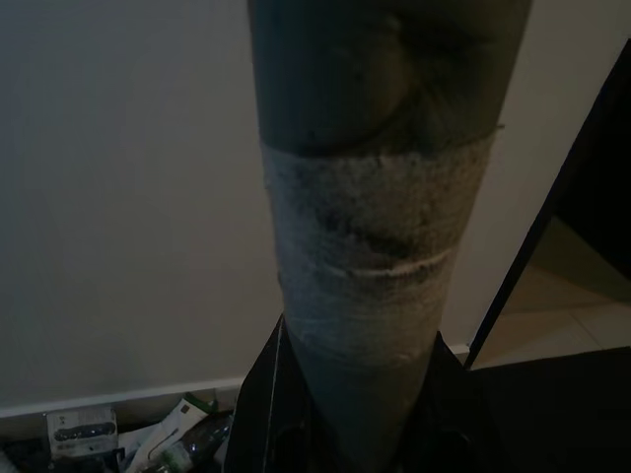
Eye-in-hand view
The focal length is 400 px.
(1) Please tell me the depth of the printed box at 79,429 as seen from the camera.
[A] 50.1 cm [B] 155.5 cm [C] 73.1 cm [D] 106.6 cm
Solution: C
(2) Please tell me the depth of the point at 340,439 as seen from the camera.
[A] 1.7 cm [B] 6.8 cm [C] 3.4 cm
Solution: B
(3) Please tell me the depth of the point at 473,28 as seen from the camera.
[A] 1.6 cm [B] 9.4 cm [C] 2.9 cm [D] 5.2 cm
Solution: D
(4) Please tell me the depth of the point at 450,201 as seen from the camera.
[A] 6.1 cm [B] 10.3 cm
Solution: A
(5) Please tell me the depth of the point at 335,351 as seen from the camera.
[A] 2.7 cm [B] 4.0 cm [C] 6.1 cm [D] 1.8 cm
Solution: C
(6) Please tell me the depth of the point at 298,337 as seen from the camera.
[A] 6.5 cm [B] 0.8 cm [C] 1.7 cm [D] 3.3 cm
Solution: A
